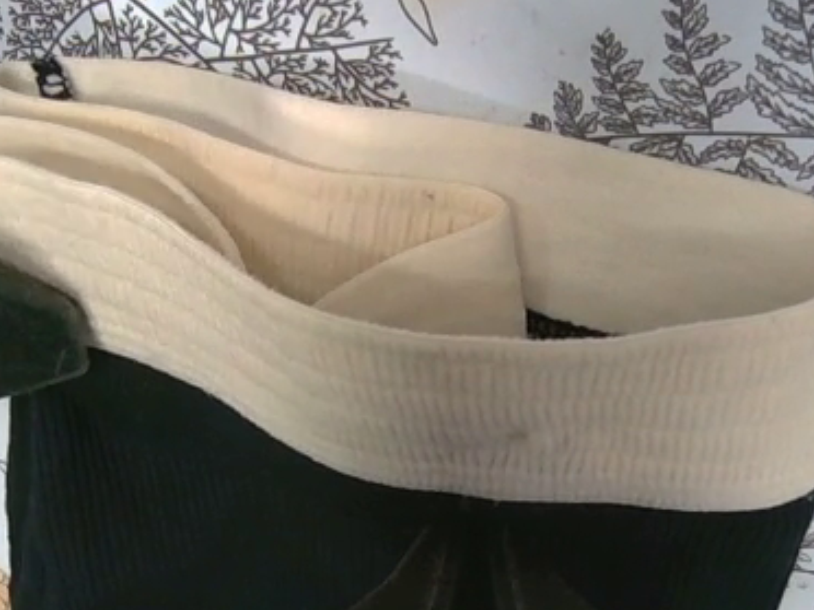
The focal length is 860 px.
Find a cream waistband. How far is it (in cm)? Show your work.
Pixel: (335, 265)
Edges: (330, 466), (396, 112)
Size in the image = √((396 - 330)² + (466 - 112)²) = 360 px
Actual size ≈ 5.2 cm
Distance = focal length · actual size / size in the image = 860 · 5.2 / 360 = 12.4 cm
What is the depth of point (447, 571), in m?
0.12
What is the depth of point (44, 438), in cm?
15.3
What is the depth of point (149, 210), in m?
0.12
